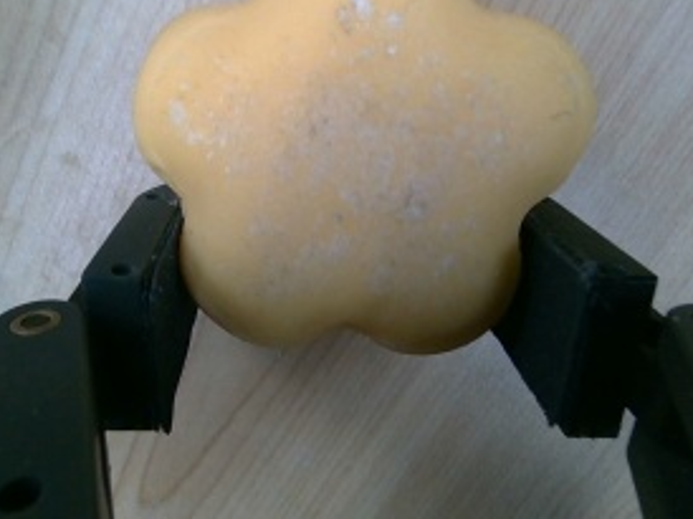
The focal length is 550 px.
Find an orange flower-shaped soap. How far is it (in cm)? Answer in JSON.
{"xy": [367, 112], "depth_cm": 6.7}
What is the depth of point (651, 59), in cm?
9.7
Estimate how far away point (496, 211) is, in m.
0.071
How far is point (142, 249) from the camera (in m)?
0.075
